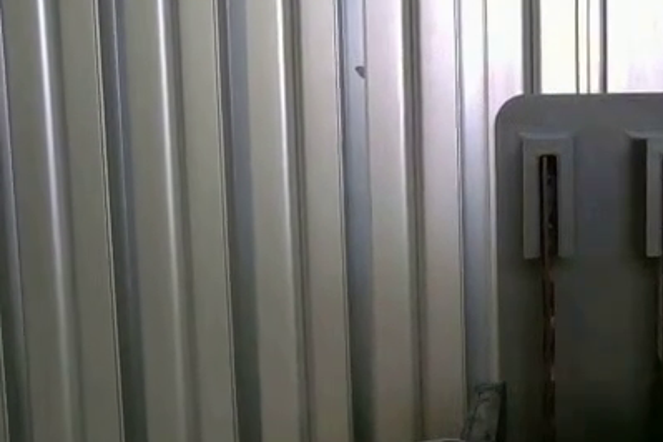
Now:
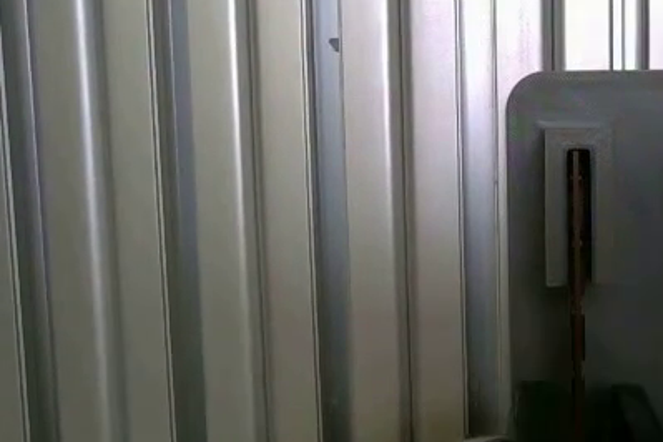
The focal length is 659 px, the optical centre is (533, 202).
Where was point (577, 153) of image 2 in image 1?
[546, 158]
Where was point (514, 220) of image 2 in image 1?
[501, 210]
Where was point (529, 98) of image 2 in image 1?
[511, 116]
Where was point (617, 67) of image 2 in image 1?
[582, 91]
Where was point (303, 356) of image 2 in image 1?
[337, 318]
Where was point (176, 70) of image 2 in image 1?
[237, 94]
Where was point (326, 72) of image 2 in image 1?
[354, 95]
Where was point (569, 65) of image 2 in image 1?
[544, 89]
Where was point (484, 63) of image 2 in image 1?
[478, 89]
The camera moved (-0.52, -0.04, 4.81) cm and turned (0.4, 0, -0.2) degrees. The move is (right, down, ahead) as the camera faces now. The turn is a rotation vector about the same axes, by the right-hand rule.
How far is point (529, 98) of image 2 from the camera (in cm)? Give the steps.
In image 1: (511, 116)
Lens distortion: small
Corrected for the turn = (511, 116) rotated by (-0.4, 0, 0.2) degrees = (511, 121)
Disparity in y = 121 − 98 = 23 px
Pixels from centre = 121 − 202 = -81 px
Depth = (focal length × move down − pixels from centre × move ahead) / disparity = (659 × (-0.04) − (-81) × 4.81) / 23 = (-26.36 − (-389.61)) / 23 = 363.25 / 23 = 15.8 cm
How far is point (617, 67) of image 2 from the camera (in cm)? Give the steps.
In image 1: (582, 91)
Lens distortion: small
Corrected for the turn = (582, 91) rotated by (-0.4, 0, 0.2) degrees = (582, 96)
Disparity in x = 582 − 617 = -35 px
Pixels from centre = 582 − 533 = 49 px
Depth = (focal length × move right − pixels from centre × move ahead) / disparity = (659 × (-0.52) − 49 × 4.81) / (-35) = (-342.68 − 235.69) / (-35) = -578.37 / (-35) = 16.5 cm
